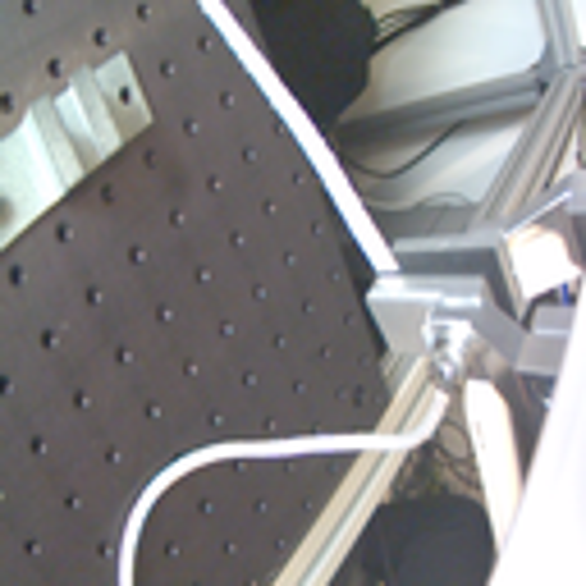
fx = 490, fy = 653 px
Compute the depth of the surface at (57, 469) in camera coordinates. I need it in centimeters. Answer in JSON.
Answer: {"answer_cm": 20.3}
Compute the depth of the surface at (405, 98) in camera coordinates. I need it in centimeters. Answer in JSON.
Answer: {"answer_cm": 100.9}
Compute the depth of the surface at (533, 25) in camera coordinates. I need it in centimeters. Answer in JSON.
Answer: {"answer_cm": 75.5}
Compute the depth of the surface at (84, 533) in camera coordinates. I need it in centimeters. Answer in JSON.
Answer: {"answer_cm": 21.0}
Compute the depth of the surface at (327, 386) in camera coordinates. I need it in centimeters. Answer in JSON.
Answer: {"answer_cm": 30.2}
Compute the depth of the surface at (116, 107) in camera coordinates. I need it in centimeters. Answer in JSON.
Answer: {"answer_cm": 21.5}
